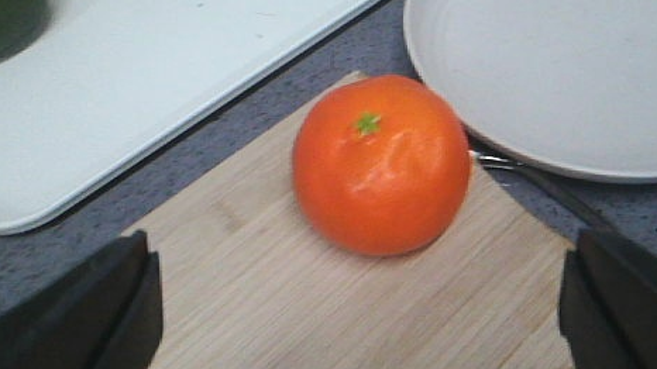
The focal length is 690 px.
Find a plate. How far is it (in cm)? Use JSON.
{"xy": [609, 40], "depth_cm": 36.8}
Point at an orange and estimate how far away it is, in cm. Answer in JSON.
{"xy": [381, 161], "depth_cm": 24.9}
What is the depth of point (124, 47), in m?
0.389
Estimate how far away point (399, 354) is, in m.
0.254
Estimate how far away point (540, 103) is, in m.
0.343
